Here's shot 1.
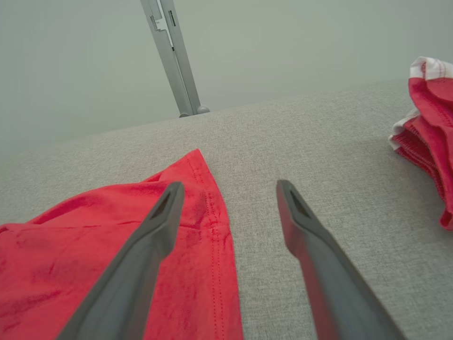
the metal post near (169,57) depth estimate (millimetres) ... 635
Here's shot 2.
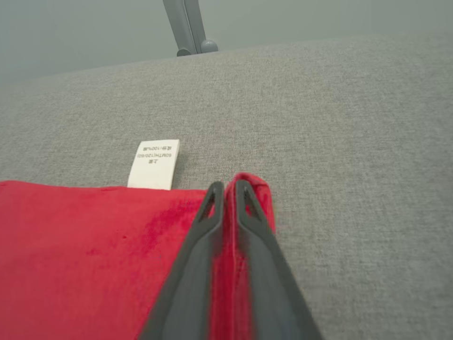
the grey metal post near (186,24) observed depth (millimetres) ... 512
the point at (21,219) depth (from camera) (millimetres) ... 132
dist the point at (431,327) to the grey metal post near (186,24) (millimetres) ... 597
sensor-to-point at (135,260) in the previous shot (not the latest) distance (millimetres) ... 69
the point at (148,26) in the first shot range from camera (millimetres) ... 582
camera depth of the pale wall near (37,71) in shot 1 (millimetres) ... 636
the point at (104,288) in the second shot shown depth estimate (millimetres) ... 104
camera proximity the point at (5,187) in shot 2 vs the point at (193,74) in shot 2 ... point at (5,187) in shot 2
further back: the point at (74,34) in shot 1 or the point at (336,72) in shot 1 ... point at (336,72) in shot 1
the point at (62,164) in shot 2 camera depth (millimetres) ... 167
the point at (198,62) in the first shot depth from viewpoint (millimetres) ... 650
